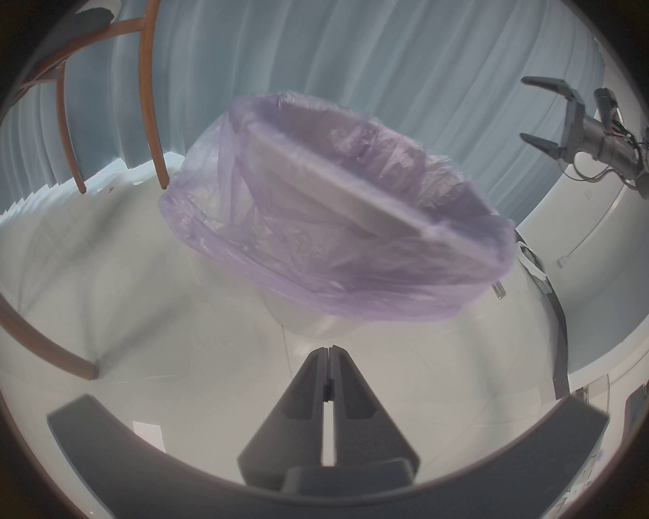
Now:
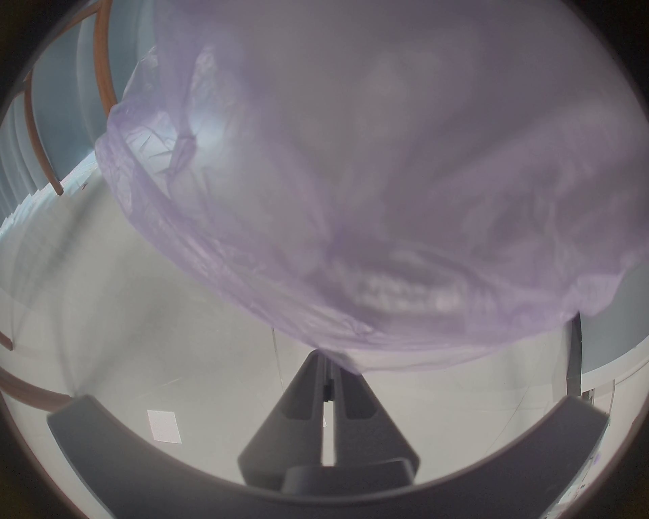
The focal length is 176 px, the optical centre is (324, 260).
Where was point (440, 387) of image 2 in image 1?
[406, 362]
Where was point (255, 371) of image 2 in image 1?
[266, 335]
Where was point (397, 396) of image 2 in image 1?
[369, 363]
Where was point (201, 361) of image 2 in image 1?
[226, 326]
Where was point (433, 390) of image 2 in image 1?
[399, 364]
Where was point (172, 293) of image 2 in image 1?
[206, 280]
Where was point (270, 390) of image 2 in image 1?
[275, 348]
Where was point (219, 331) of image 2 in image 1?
[241, 307]
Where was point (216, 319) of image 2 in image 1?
[239, 298]
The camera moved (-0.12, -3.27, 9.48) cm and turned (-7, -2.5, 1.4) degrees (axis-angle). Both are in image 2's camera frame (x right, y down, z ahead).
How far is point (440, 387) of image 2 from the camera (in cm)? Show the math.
Match in image 1: (406, 362)
Lens distortion: too large to triangulate
Depth by eye ≈ 18.0 cm
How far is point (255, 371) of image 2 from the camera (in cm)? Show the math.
Match in image 1: (266, 335)
Lens distortion: too large to triangulate
Depth by eye ≈ 15.0 cm
